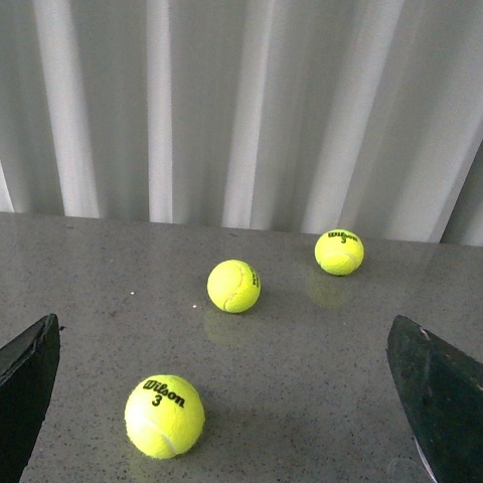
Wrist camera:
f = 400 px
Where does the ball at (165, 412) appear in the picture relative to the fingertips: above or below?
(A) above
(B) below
B
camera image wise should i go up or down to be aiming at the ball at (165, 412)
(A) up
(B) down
B
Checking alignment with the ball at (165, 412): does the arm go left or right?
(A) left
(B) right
A
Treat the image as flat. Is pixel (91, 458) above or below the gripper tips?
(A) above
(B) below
B
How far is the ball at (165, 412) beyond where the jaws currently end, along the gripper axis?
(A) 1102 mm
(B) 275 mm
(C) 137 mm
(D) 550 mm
C
